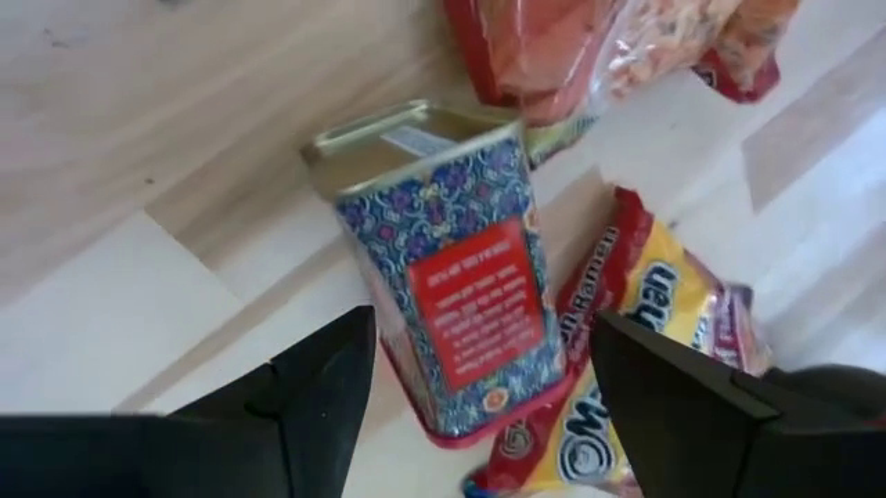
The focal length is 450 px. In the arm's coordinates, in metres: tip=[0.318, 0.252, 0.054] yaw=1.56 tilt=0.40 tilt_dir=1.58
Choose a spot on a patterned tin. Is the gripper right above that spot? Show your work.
Patterned tin: at (450, 270)
Spot straight below the gripper: (487, 326)
Error right in the picture ≈ -0.010 m
Error up in the picture ≈ 0.017 m
Picture right, in the arm's axes = (cos(yaw), sin(yaw)) = (cos(1.56), sin(1.56)) = (0.011, 1.000)
Picture up, in the arm's axes = (-sin(yaw), cos(yaw)) = (-1.000, 0.011)
Move = error right * picture right + error up * picture up = -0.010 * (0.011, 1.000) + 0.017 * (-1.000, 0.011) = (-0.017, -0.010) m
Goal = tip + move = (0.318, 0.252) + (-0.017, -0.010) = (0.301, 0.242) m
Distance to move = sqrt((-0.017)^2 + (-0.010)^2) = 0.01972 m
Lined up (within 0.02 m)? 0.01972 < 0.02, so yes
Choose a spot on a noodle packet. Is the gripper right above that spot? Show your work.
Noodle packet: at (587, 432)
Spot straight below the gripper: (487, 326)
Error right in the picture ≈ 0.061 m
Error up in the picture ≈ -0.073 m
Picture right, in the arm's axes = (cos(yaw), sin(yaw)) = (cos(1.56), sin(1.56)) = (0.011, 1.000)
Picture up, in the arm's axes = (-sin(yaw), cos(yaw)) = (-1.000, 0.011)
Move = error right * picture right + error up * picture up = 0.061 * (0.011, 1.000) + (-0.073) * (-1.000, 0.011) = (0.074, 0.060) m
Goal = tip + move = (0.318, 0.252) + (0.074, 0.060) = (0.392, 0.312) m
Distance to move = sqrt(0.074^2 + 0.060^2) = 0.095 m
Lined up (within 0.02 m)? 0.095 >= 0.02, so no
